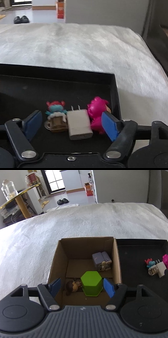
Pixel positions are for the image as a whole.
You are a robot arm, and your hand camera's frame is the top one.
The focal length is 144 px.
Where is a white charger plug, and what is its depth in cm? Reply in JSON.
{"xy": [79, 124], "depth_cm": 21.6}
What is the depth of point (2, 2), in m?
2.58
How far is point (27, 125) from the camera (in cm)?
9.4
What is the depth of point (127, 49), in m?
0.44
